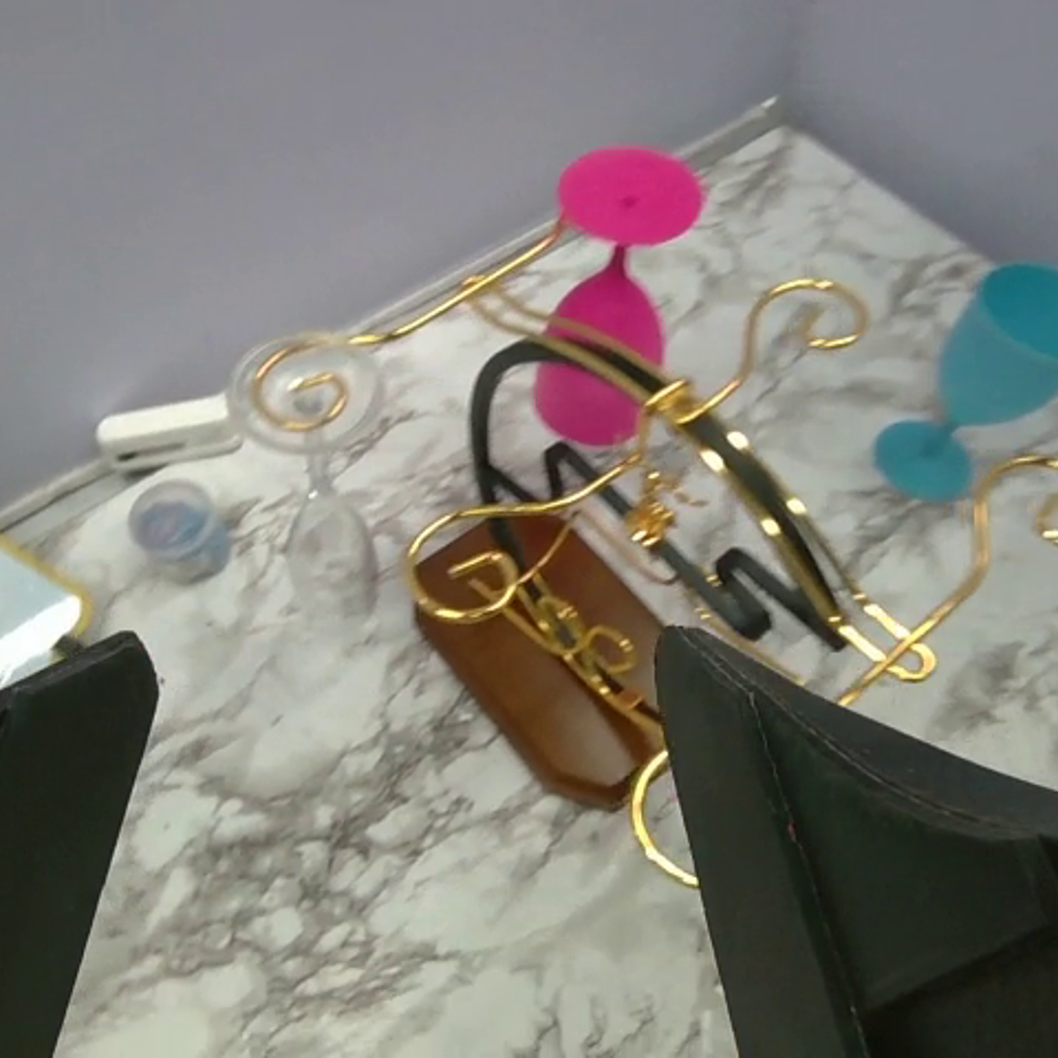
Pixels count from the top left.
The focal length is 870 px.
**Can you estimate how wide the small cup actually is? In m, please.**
Approx. 0.076 meters.

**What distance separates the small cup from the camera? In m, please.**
Approx. 0.605 meters.

